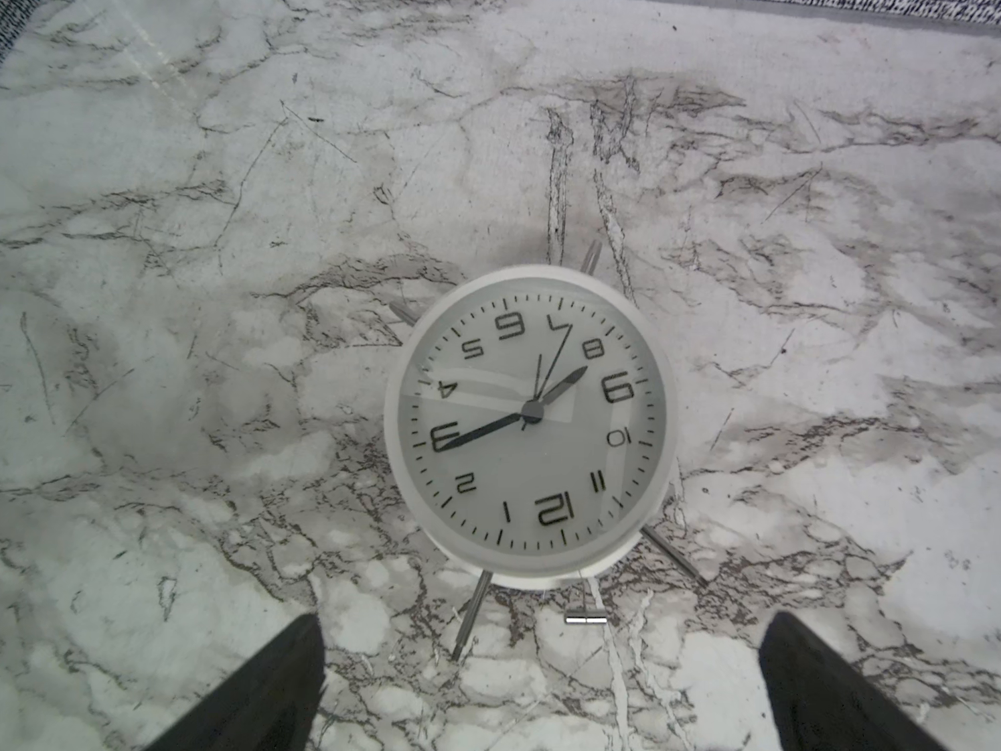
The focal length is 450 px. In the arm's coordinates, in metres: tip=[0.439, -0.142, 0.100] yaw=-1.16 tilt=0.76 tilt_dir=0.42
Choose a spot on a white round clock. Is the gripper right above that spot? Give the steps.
White round clock: at (530, 405)
Where the gripper would land: (535, 589)
Error right in the picture: about -0.001 m
Error up in the picture: about 0.061 m
Picture right, in the arm's axes = (cos(yaw), sin(yaw)) = (cos(-1.16), sin(-1.16)) = (0.399, -0.917)
Picture up, in the arm's axes = (-sin(yaw), cos(yaw)) = (0.917, 0.399)
Move = error right * picture right + error up * picture up = -0.001 * (0.399, -0.917) + 0.061 * (0.917, 0.399) = (0.056, 0.025) m
Goal = tip + move = (0.439, -0.142) + (0.056, 0.025) = (0.495, -0.117) m
Length of the move = sqrt(0.056^2 + 0.025^2) = 0.061 m
Lined up (within 0.02 m)? 0.061 >= 0.02, so no
